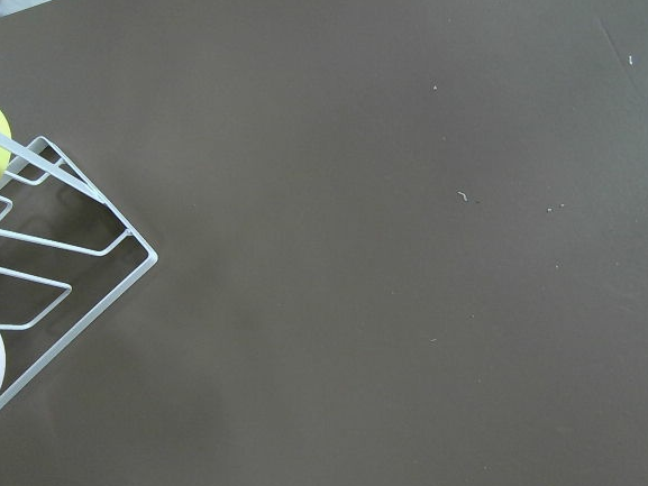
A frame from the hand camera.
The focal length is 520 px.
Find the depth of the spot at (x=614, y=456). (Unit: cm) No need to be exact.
About 34 centimetres.
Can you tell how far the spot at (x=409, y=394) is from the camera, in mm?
Maybe 361 millimetres.
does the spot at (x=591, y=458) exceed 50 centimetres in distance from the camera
Nope
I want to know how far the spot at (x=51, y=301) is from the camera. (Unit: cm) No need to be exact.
Around 39 centimetres.
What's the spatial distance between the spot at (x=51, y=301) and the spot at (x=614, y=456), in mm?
My estimate is 410 millimetres.
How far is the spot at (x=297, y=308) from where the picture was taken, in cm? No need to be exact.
It's 38 centimetres away.
